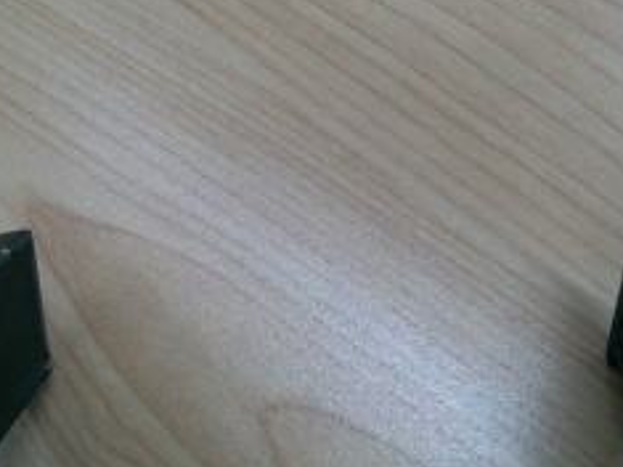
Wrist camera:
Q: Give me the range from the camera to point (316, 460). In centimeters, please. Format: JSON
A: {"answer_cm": 9.1}
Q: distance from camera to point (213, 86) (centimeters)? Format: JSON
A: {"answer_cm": 11.9}
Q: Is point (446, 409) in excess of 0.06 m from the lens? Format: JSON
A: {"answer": true}
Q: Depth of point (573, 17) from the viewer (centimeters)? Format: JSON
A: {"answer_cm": 13.3}
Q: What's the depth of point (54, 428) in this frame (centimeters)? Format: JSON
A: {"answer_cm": 9.0}
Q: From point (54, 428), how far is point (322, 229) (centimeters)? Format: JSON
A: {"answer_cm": 5.6}
